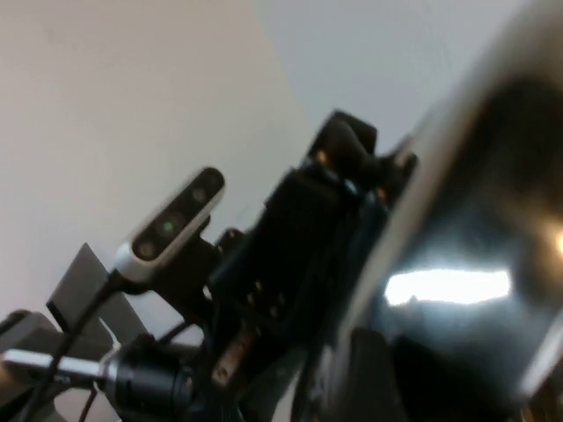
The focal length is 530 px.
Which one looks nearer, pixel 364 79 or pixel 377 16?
pixel 377 16

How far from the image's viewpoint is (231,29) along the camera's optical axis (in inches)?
41.29

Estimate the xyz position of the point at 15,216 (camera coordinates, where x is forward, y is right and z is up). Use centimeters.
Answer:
(93.8, -46.1, 1.0)

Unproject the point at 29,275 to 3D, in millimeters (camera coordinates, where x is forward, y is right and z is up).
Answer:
(947, -441, -93)

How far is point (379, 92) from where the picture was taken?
970 millimetres

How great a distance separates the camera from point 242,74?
1071mm

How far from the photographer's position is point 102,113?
97.1 cm

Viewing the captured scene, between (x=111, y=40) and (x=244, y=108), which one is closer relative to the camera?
(x=111, y=40)

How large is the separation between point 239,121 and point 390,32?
1.138 ft

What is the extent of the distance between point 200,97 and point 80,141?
0.783 ft

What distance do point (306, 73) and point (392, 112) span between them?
21.1cm

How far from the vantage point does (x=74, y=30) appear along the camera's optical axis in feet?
3.083

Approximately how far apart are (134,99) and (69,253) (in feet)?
0.998

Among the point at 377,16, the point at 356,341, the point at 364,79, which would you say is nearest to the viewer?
the point at 356,341

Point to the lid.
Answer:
[476, 264]

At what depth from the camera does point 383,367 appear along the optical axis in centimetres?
9.6

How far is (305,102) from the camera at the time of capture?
1136mm

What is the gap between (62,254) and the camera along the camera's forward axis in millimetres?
964
